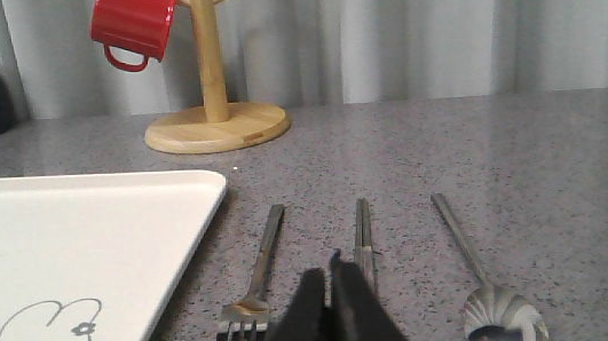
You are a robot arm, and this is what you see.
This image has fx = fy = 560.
If the robot turns its camera a little to the right, does the spoon at (x=506, y=333) move toward the middle of the view? Yes
If the gripper's lateral error is its position minus the spoon at (x=506, y=333)'s, with rightward positive in the camera view, is that error positive or negative? Negative
